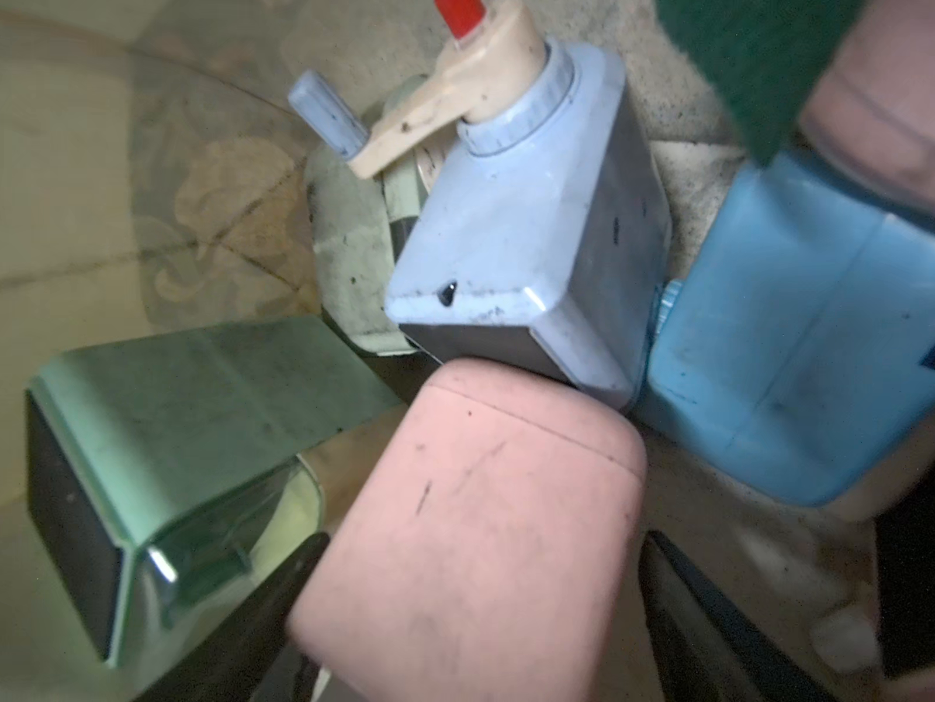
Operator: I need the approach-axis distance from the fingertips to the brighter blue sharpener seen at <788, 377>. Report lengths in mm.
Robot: 19mm or so.
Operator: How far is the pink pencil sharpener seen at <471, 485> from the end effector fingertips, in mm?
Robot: About 35mm.
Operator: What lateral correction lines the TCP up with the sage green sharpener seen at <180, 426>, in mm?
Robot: Roughly 68mm to the left for the sage green sharpener seen at <180, 426>.
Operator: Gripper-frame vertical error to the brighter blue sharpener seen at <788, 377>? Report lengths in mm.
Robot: The up/down offset of the brighter blue sharpener seen at <788, 377> from the tool axis, in gripper coordinates, is 39mm up.
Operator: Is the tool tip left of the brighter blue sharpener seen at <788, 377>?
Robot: yes
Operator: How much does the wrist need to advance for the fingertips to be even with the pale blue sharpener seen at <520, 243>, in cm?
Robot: Roughly 2cm ahead of the tips.
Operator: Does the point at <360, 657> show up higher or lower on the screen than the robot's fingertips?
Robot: The point at <360, 657> is lower in the photo.
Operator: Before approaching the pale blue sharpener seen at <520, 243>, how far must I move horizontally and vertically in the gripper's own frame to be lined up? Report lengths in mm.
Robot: The alignment correction needed for the pale blue sharpener seen at <520, 243> in the gripper's own frame is 5mm to the right and 69mm up.
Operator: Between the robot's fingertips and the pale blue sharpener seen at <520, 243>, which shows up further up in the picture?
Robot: In the picture, the pale blue sharpener seen at <520, 243> appears further up.
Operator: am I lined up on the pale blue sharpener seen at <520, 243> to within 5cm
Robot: no
